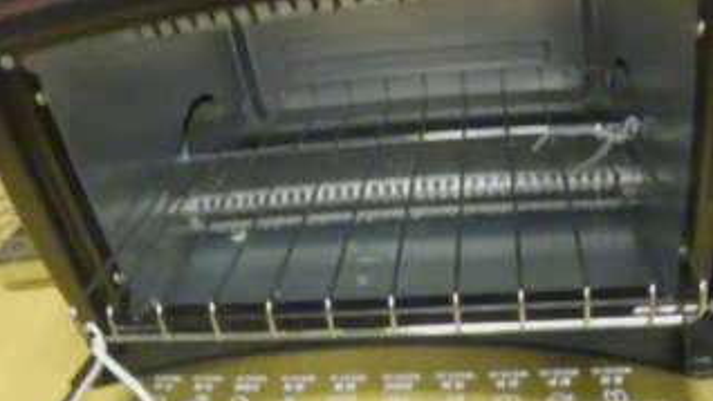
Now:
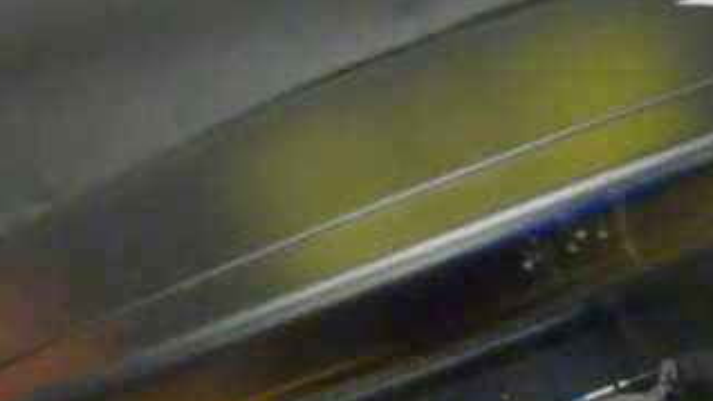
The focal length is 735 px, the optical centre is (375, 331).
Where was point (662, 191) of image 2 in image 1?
out of view
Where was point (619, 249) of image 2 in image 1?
out of view
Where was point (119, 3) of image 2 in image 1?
out of view
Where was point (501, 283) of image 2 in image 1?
out of view
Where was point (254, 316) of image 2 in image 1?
out of view
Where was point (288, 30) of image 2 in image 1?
out of view
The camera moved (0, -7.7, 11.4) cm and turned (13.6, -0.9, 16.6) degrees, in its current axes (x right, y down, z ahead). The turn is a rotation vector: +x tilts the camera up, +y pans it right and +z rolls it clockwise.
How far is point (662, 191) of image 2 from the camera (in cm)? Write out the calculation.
In image 1: out of view, so can't triangulate
Depth by eye ≈ 8.1 cm
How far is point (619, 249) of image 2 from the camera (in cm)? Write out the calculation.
In image 1: out of view, so can't triangulate
Depth by eye ≈ 8.3 cm
